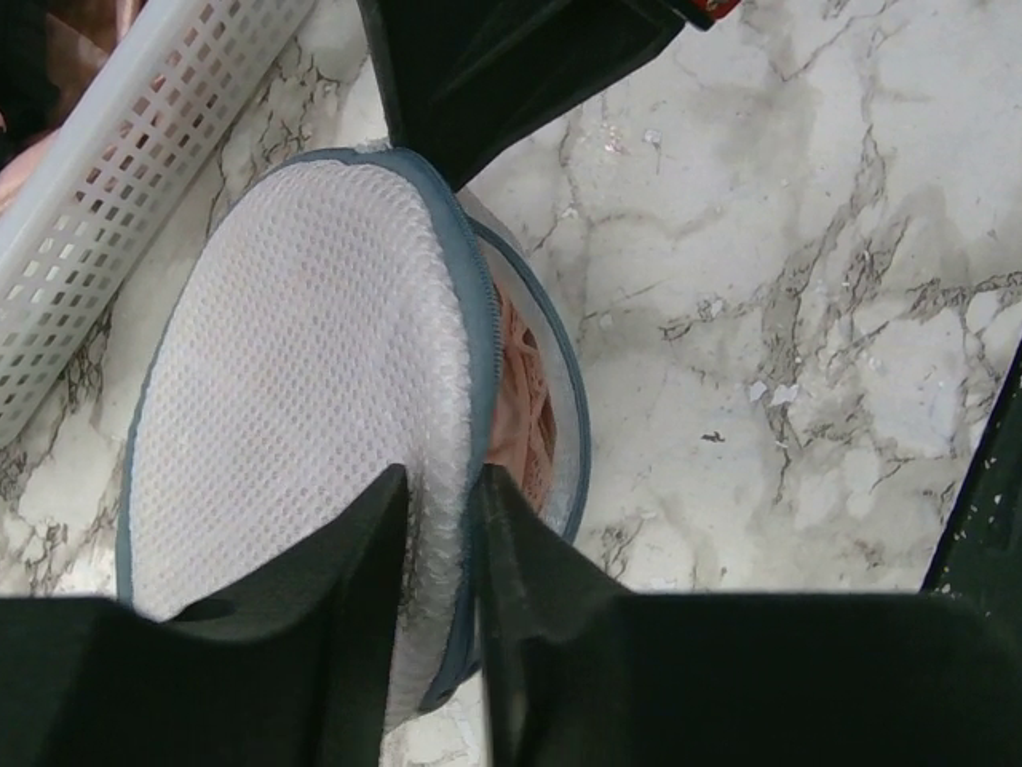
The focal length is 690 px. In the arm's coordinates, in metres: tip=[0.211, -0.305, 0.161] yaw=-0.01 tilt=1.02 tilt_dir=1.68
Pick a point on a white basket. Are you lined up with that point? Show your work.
White basket: pixel (64, 258)
Where the gripper would land if lowered vertically: (440, 478)
Offset right in the picture ≈ -0.171 m
Offset up in the picture ≈ 0.087 m
Picture right, in the arm's axes = (cos(yaw), sin(yaw)) = (cos(-0.01), sin(-0.01)) = (1.000, -0.010)
Picture up, in the arm's axes = (-sin(yaw), cos(yaw)) = (0.010, 1.000)
Move = offset right × picture right + offset up × picture up = -0.171 × (1.000, -0.010) + 0.087 × (0.010, 1.000) = (-0.170, 0.089) m
Target = tip + move = (0.211, -0.305) + (-0.170, 0.089) = (0.041, -0.216) m
Distance to move = √((-0.170)² + 0.089²) = 0.192 m
Lined up (within 0.02 m)? 0.192 ≥ 0.02, so no
